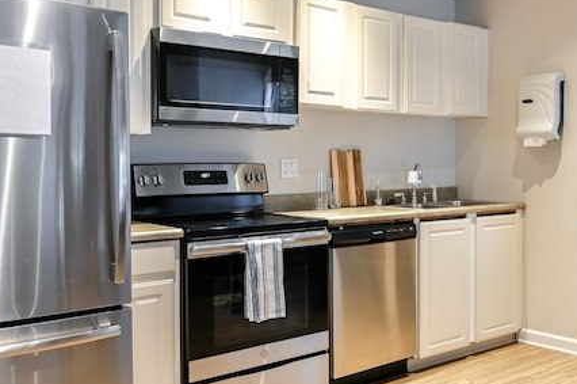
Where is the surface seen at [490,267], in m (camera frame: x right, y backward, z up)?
(1.24, -4.17, -0.46)

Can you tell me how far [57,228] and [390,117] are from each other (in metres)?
2.64

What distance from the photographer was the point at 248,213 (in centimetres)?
362

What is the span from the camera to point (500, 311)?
4255 millimetres

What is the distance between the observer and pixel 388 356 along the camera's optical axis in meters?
3.67

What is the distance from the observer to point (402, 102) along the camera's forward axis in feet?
13.4

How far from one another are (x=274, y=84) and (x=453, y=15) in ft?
6.46

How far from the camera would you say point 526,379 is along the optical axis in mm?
3702

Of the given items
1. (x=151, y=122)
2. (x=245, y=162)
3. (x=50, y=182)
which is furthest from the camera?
(x=245, y=162)

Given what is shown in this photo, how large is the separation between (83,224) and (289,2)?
1739mm

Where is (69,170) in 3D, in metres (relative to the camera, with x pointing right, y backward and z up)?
(-0.70, -2.27, 0.07)

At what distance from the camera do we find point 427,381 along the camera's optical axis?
3.71 metres

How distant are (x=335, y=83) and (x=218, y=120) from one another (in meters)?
0.82

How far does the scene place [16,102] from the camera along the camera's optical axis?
2152 mm

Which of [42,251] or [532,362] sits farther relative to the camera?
[532,362]

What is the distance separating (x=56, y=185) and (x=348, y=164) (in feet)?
7.18

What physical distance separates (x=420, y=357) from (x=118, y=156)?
7.32 feet

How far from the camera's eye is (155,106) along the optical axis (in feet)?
10.1

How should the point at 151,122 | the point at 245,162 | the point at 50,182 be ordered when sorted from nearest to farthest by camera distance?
the point at 50,182 → the point at 151,122 → the point at 245,162

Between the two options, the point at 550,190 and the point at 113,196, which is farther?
the point at 550,190

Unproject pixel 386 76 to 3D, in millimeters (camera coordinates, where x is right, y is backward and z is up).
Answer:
(572, -3980, 671)

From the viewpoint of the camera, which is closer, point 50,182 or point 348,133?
point 50,182

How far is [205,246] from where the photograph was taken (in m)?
2.90
